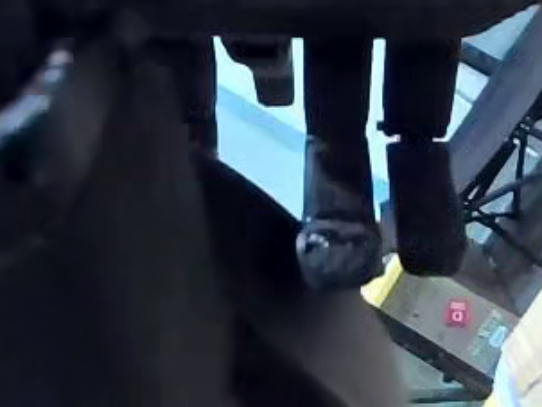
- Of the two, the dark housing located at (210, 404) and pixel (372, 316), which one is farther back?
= pixel (372, 316)
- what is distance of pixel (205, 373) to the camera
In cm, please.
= 8.6
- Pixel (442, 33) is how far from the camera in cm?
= 6.8
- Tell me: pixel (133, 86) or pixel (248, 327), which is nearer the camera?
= pixel (133, 86)
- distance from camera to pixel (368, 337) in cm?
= 11.9
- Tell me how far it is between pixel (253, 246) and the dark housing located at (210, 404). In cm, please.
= 2.9
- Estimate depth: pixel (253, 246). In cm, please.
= 10.5
